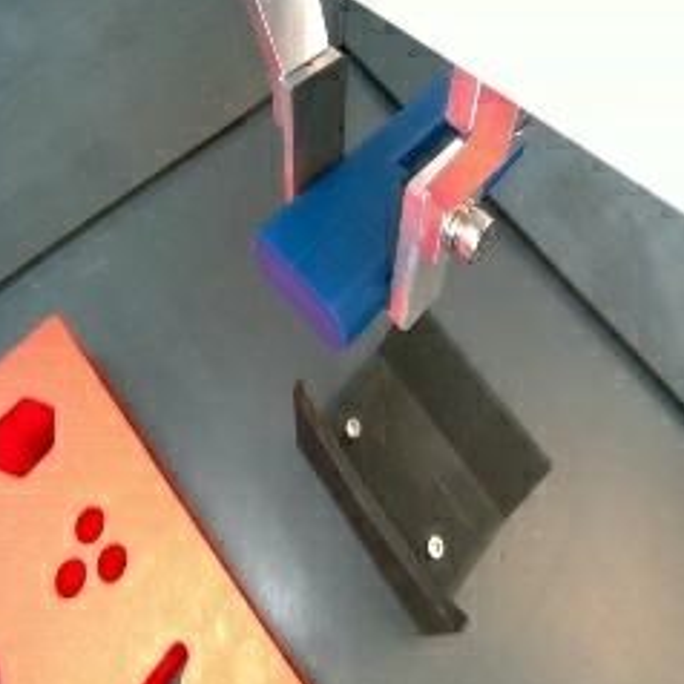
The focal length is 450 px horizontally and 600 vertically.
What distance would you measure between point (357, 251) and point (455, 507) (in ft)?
0.639

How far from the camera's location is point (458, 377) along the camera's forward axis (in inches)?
11.70

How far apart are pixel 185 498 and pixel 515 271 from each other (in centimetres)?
28.1

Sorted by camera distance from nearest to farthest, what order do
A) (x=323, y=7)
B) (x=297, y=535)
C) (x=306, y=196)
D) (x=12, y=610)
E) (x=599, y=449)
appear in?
1. (x=306, y=196)
2. (x=12, y=610)
3. (x=297, y=535)
4. (x=599, y=449)
5. (x=323, y=7)

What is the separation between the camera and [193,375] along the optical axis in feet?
1.038

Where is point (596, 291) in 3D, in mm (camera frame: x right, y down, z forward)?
(195, -29, 348)

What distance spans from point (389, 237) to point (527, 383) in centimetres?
23.2

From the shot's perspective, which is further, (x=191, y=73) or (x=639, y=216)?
(x=191, y=73)

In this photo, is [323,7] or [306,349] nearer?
[306,349]

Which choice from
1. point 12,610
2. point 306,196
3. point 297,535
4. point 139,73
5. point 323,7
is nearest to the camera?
point 306,196

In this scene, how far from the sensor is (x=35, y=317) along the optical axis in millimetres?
322

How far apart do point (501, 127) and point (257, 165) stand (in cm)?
31.7

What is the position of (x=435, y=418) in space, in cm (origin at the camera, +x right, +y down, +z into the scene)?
(6.3, 3.9, 30.9)

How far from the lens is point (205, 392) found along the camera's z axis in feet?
1.025

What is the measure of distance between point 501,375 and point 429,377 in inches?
2.53

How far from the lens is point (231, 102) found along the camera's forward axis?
1.272 ft

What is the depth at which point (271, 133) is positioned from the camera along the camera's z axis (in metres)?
0.400

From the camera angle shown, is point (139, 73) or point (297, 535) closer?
point (297, 535)

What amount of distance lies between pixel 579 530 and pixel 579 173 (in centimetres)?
19.8

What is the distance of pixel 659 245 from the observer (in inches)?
12.93

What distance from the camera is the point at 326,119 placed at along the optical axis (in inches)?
5.67

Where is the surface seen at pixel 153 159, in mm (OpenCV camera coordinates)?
(-155, -112, 363)

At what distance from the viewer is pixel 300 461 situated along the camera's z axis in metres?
0.301
